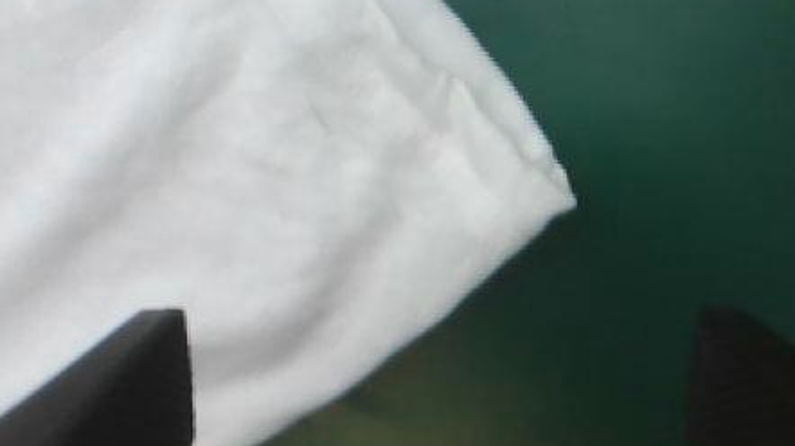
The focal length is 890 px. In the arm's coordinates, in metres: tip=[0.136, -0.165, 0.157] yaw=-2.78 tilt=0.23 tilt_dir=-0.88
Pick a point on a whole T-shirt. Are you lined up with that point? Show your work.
Whole T-shirt: at (168, 81)
Where the gripper would land: (471, 233)
Gap right in the image ~ -0.064 m
Gap up in the image ~ 0.035 m
Image right, in the arm's axes = (cos(yaw), sin(yaw)) = (cos(-2.78), sin(-2.78)) = (-0.935, -0.354)
Image up, in the arm's axes = (-sin(yaw), cos(yaw)) = (0.354, -0.935)
Move = gap right * image right + gap up * image up = -0.064 * (-0.935, -0.354) + 0.035 * (0.354, -0.935) = (0.072, -0.010) m
Goal = tip + move = (0.136, -0.165) + (0.072, -0.010) = (0.208, -0.175) m
Distance to move = sqrt(0.072**2 + (-0.010)**2) = 0.073 m
Lined up (within 0.02 m)? 0.073 >= 0.02, so no
